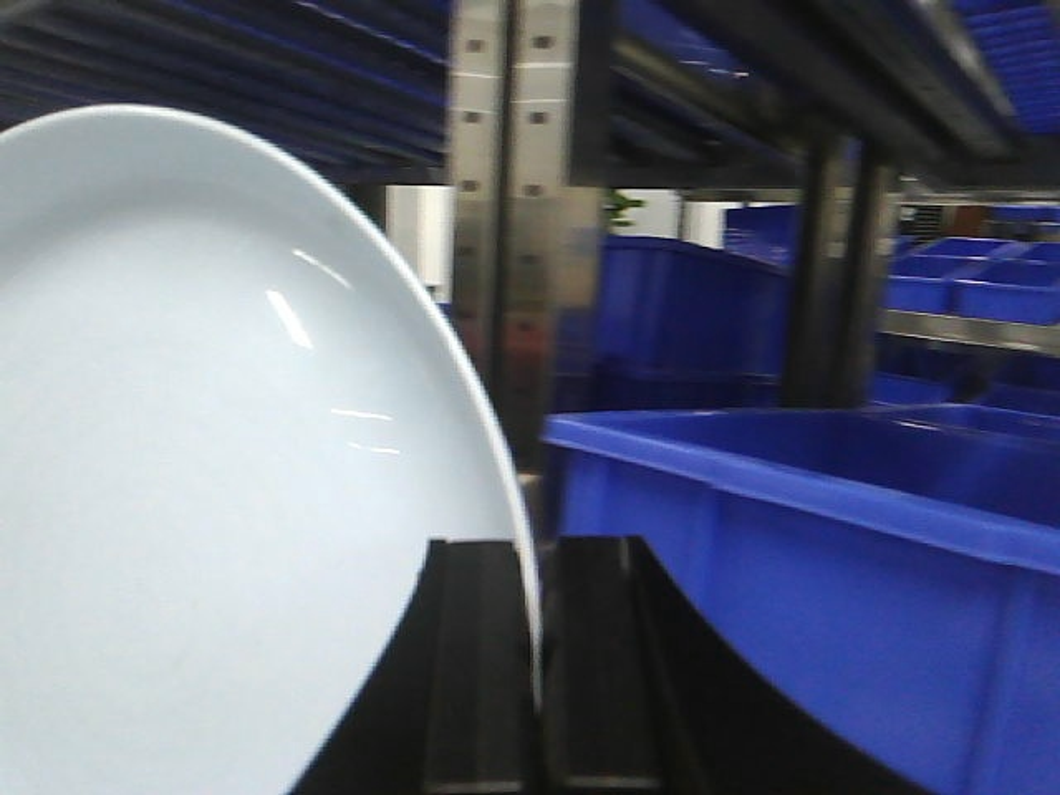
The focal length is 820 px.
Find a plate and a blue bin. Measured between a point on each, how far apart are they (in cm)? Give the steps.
Plate: pixel (249, 421), depth ≈ 16.2 cm
Blue bin: pixel (686, 307), depth ≈ 98.9 cm
Offset across the image ≈ 25.0 cm
Depth offset = 98.9 - 16.2 = 82.7 cm
Distance = √(offset across the image² + depth offset²) = √(25.0² + 82.7²) = 86.4 cm
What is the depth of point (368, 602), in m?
0.161
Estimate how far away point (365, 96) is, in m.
1.045
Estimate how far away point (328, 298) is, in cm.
16.7
